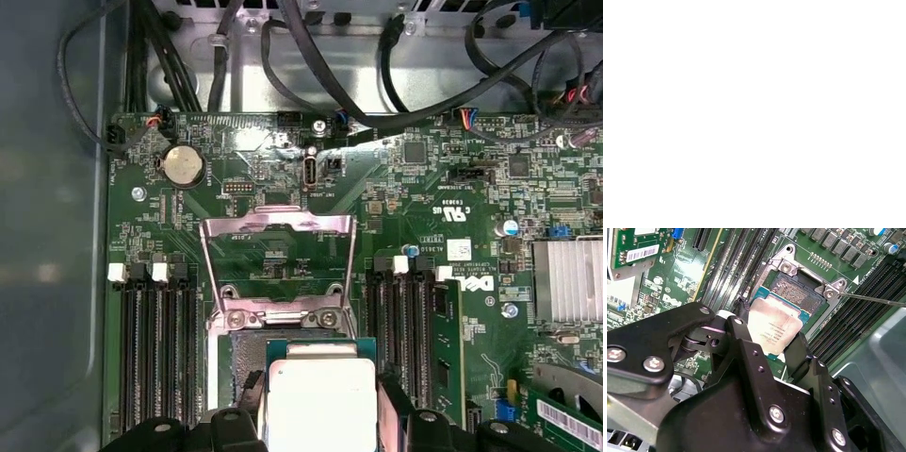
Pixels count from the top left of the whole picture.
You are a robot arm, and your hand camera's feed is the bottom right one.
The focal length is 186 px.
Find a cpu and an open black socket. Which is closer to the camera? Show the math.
Cpu: at (774, 328), depth ~ 14.9 cm
Open black socket: at (797, 293), depth ~ 17.1 cm
Compare the depths: 14.9 < 17.1
Closer: cpu
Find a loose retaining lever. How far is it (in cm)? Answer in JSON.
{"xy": [873, 299], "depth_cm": 13.2}
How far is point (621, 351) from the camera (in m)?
0.060
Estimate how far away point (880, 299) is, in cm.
12.6
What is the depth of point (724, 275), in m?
0.167
